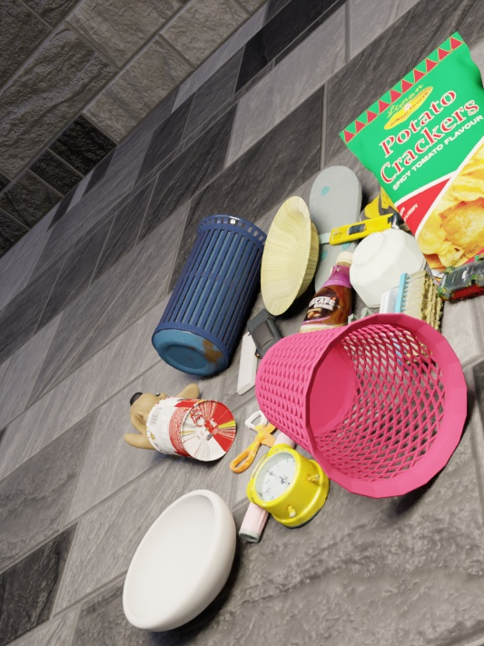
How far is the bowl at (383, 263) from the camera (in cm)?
113.9
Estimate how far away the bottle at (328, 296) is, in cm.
116.4
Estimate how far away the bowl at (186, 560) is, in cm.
101.7
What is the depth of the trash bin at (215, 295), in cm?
138.9
